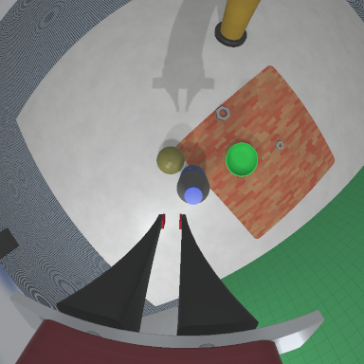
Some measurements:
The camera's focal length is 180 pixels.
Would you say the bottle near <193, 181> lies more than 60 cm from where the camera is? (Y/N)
N.

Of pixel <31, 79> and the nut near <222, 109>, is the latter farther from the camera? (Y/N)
N.

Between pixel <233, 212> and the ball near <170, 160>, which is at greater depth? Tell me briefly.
Between pixel <233, 212> and the ball near <170, 160>, the one lying at greater depth is pixel <233, 212>.

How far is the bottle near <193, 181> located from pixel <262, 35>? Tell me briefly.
Pixel <262, 35> lies at a distance from the bottle near <193, 181> of about 48.1 cm.

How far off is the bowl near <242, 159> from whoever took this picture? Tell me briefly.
From where the picture was taken, the bowl near <242, 159> is about 43.0 cm away.

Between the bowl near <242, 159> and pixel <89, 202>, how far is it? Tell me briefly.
The vector from pixel <89, 202> to the bowl near <242, 159> has a length of 45.8 cm.

